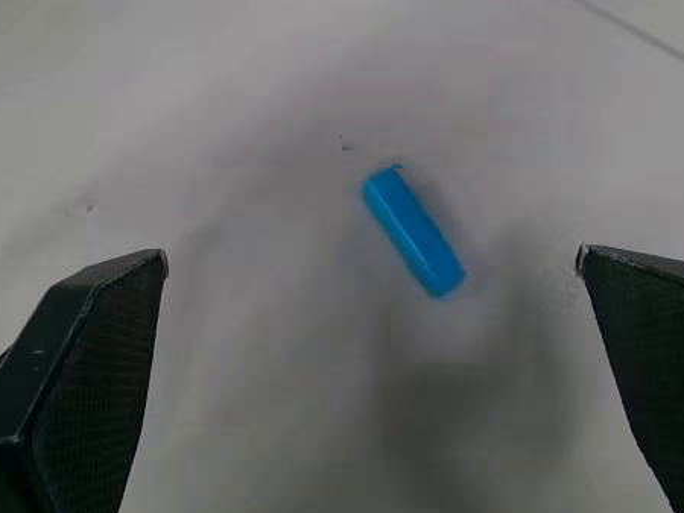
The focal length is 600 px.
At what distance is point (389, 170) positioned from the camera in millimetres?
156

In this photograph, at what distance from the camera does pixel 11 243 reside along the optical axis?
140 millimetres

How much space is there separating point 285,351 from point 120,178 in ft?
0.208

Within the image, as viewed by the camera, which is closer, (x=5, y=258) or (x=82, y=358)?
(x=82, y=358)

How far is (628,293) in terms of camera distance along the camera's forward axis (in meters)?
0.093

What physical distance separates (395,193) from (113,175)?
0.241ft

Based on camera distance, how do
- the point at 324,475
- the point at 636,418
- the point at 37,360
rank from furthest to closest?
the point at 324,475 > the point at 636,418 > the point at 37,360

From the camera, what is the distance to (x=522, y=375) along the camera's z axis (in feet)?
0.451

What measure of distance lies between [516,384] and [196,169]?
94 mm

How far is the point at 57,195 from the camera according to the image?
0.147 metres

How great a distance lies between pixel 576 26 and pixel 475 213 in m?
0.084

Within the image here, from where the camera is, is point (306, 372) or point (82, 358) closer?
point (82, 358)

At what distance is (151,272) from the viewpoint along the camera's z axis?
9.3cm

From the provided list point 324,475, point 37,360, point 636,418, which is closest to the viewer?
point 37,360

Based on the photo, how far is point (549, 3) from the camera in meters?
0.200

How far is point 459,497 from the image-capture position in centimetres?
12.4

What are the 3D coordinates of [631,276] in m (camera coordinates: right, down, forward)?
(0.042, 0.003, 0.092)

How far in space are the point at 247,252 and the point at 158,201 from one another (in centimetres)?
2.7

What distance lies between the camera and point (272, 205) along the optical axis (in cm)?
15.3

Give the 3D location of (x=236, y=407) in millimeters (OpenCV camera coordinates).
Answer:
(-23, 32, 126)

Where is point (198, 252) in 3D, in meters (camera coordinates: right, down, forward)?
(-0.035, -0.001, 0.144)

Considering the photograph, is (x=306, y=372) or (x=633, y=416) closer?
(x=633, y=416)

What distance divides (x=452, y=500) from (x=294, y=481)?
0.105 feet
